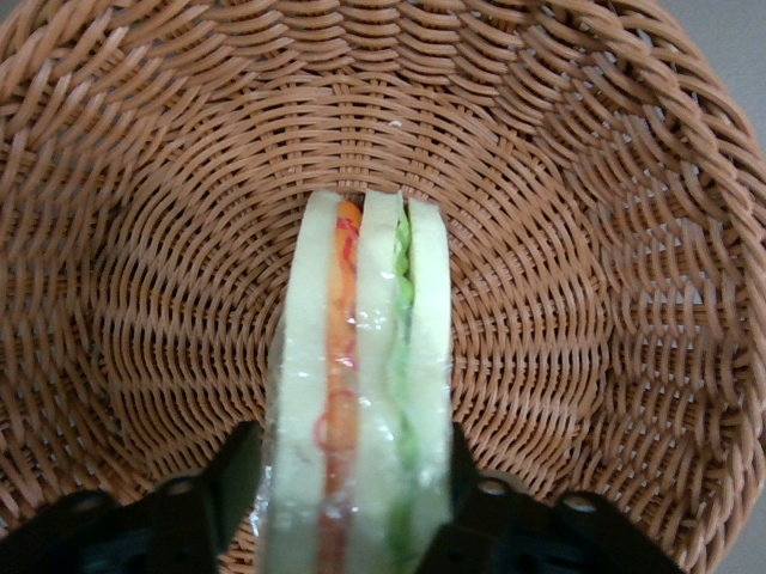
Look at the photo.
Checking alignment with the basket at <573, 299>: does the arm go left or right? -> Right.
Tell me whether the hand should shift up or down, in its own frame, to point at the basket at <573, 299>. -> Up.
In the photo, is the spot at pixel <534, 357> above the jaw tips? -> Yes.
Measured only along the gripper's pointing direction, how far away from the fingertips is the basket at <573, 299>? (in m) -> Approx. 0.028 m.
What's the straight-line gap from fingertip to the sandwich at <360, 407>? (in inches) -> Approx. 1.7 in.
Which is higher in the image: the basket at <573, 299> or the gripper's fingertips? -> The basket at <573, 299>.
